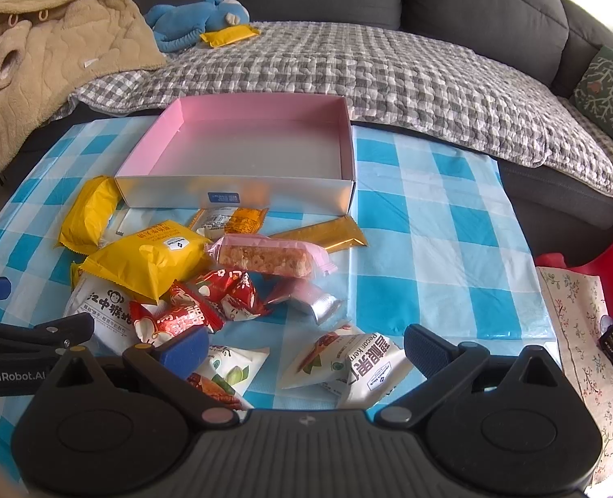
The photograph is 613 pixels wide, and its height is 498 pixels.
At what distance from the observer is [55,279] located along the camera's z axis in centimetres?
24.6

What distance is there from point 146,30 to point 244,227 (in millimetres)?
689

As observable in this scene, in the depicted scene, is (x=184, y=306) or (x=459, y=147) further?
(x=459, y=147)

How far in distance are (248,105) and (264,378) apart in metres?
0.37

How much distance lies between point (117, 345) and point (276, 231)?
175 millimetres

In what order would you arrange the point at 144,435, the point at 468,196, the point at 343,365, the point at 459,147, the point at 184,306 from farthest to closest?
the point at 459,147, the point at 468,196, the point at 184,306, the point at 343,365, the point at 144,435

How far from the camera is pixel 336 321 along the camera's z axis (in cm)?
23.3

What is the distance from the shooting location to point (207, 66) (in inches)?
17.43

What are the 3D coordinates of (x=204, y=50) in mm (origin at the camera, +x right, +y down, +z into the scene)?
(-213, -418, 508)

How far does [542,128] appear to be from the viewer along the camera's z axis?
389 millimetres

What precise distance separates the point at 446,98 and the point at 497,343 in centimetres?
37.1

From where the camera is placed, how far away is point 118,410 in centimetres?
4.9

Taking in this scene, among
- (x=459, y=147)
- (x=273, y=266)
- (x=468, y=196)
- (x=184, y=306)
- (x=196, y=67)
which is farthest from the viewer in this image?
(x=196, y=67)

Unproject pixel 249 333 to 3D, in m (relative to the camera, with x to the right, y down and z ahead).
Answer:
(-0.044, 0.065, 0.225)

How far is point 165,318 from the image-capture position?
0.19m

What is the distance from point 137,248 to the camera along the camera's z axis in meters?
0.19

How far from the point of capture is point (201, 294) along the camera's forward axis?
0.21 metres

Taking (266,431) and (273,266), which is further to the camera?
(273,266)

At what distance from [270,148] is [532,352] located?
1.188 ft

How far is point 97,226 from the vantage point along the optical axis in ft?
0.87

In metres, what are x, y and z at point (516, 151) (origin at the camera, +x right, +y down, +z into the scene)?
(0.349, -0.165, 0.394)

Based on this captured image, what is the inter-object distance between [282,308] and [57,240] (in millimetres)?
296

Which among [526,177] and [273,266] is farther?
[526,177]
